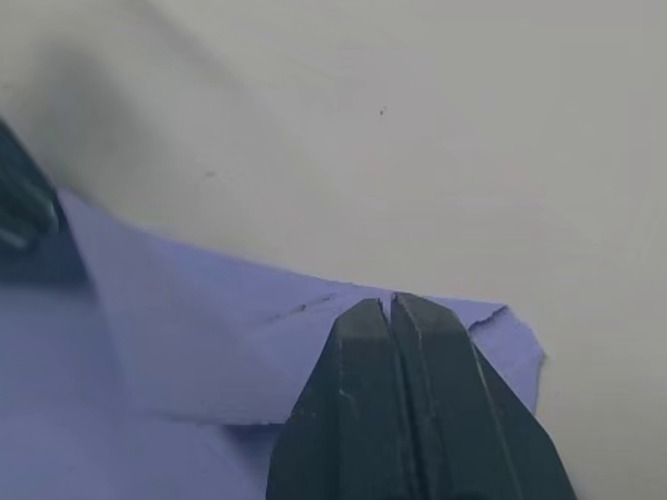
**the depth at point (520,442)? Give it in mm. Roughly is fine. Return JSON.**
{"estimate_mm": 64}

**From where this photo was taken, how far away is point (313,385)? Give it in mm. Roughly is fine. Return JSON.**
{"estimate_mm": 71}

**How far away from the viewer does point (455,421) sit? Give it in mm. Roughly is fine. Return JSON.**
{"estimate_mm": 64}

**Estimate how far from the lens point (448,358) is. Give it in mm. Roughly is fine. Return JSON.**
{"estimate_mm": 72}

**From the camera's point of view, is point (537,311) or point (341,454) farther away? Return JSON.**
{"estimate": "point (537,311)"}

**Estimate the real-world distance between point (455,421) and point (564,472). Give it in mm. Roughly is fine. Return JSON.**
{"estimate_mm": 13}

